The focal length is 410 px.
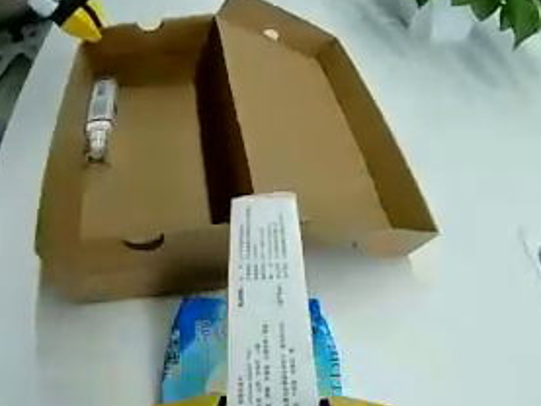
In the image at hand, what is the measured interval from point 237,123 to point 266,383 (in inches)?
9.75

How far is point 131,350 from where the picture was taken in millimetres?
290

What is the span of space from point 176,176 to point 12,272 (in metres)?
0.185

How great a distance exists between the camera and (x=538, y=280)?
35.4 cm

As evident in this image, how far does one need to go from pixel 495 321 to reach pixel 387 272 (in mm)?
114

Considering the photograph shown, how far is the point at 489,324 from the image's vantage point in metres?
0.322

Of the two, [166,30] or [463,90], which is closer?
[166,30]

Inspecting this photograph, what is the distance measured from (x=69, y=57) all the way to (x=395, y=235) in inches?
19.91

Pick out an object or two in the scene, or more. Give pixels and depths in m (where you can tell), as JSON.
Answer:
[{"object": "white table", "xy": [528, 147], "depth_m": 0.482}, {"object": "long white label strip", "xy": [270, 342], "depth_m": 0.116}, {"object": "white tube", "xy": [100, 120], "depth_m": 0.399}, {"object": "shoe box", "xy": [215, 137]}]

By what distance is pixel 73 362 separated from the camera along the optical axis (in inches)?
10.94

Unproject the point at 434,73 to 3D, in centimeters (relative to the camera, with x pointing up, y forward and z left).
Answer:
(19.7, 56.3, -24.5)

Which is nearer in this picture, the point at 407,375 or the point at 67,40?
the point at 407,375

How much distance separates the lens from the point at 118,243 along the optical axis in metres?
0.250

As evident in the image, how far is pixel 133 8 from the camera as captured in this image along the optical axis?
2.046ft

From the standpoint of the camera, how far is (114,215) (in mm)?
361

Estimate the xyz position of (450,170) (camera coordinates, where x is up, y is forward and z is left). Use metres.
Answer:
(0.038, 0.437, -0.204)

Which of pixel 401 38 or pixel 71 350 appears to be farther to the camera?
pixel 401 38

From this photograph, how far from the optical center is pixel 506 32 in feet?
2.356
